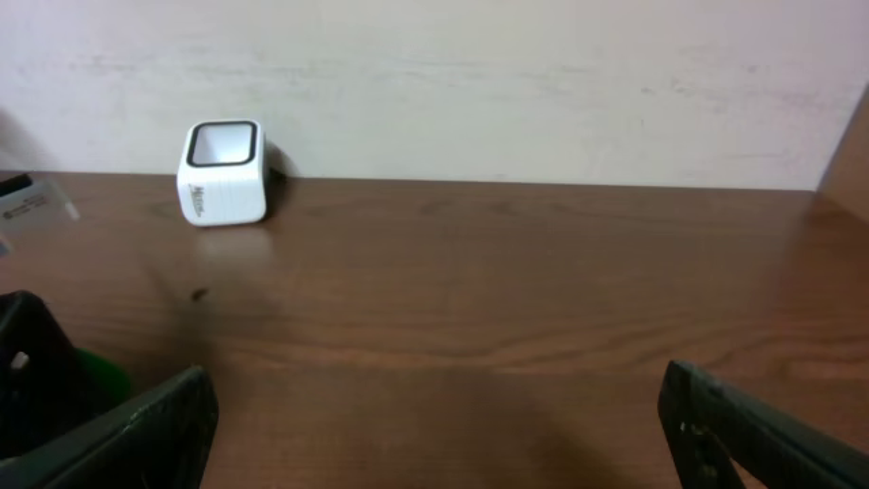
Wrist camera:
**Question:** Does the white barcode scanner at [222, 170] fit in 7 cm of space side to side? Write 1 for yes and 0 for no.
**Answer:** 0

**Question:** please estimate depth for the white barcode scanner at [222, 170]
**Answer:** 467 mm

